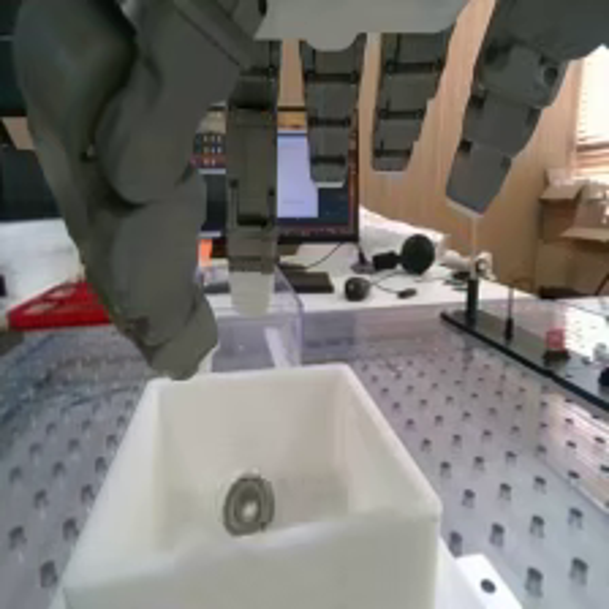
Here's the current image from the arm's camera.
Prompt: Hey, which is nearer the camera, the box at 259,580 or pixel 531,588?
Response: It's the box at 259,580.

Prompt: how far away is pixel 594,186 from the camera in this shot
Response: Roughly 2923 mm.

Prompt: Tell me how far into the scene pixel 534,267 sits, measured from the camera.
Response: Somewhere near 3333 mm.

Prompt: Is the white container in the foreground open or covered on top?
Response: The white container is open on top.

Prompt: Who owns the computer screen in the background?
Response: Can't tell from the photo.

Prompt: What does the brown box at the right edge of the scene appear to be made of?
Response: It appears to be made of cardboard.

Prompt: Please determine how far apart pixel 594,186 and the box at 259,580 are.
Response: approx 3698 mm

